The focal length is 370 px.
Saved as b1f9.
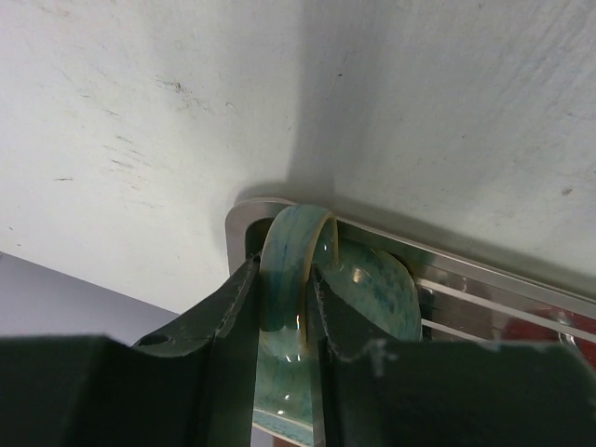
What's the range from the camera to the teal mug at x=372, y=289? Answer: 15.9 cm
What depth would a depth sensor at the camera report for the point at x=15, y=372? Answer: 3.2 cm
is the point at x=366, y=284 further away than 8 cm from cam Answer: yep
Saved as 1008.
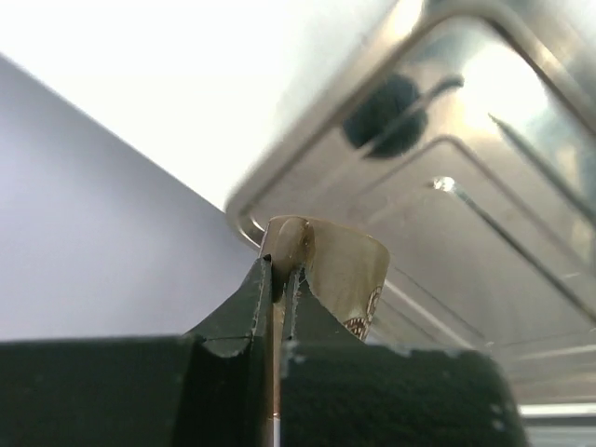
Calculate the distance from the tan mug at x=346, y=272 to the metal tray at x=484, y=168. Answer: 11.4 cm
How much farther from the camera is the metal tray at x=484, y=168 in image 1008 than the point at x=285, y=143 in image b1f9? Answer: 6.7 cm
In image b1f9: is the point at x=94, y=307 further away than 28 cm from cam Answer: yep
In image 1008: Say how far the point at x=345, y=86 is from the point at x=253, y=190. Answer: 11.5 cm
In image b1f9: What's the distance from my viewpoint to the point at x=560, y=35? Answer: 8.8 cm
